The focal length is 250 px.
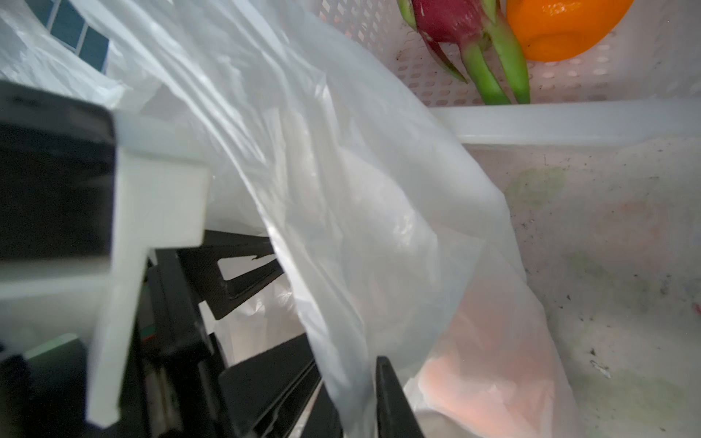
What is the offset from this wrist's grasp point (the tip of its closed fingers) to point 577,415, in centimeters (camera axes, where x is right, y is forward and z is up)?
(14.6, 6.7, -6.4)

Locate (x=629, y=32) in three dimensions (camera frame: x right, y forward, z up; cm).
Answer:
(20.0, 18.1, 13.6)

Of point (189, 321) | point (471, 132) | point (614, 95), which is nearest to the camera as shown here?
point (189, 321)

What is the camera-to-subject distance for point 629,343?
158 mm

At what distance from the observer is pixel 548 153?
0.636ft

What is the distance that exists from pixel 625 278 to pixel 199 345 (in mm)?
248

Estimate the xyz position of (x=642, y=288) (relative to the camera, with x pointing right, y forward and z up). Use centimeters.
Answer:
(18.6, 16.0, -3.6)

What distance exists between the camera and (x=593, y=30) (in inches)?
6.58

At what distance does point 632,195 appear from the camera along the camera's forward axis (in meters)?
0.17

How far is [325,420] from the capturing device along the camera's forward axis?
6.5 cm

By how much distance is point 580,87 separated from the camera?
7.42 inches

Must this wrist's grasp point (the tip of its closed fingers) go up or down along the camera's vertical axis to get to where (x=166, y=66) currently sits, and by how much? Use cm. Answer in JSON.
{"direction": "up", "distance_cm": 8.4}

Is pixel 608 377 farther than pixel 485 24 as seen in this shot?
No

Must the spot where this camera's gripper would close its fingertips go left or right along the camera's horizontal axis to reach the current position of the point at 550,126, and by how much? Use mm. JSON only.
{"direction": "right", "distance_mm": 84}

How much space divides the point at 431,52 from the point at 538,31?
8.2cm

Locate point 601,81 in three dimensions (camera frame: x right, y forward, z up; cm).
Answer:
(18.1, 18.3, 10.4)

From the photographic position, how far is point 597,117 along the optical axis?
100 millimetres

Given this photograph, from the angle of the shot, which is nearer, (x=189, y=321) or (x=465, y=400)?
(x=189, y=321)

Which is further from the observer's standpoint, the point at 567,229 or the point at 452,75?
the point at 452,75

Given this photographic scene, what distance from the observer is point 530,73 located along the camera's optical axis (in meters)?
0.20

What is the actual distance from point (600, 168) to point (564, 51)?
0.281 feet

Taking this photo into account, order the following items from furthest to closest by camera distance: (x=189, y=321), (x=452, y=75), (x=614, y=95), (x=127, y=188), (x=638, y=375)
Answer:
(x=452, y=75) → (x=614, y=95) → (x=638, y=375) → (x=189, y=321) → (x=127, y=188)

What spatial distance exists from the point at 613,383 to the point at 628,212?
0.11m

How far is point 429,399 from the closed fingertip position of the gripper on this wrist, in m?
0.12

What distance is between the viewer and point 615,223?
0.560ft

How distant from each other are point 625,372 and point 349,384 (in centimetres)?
19.5

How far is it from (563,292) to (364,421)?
6.98 inches
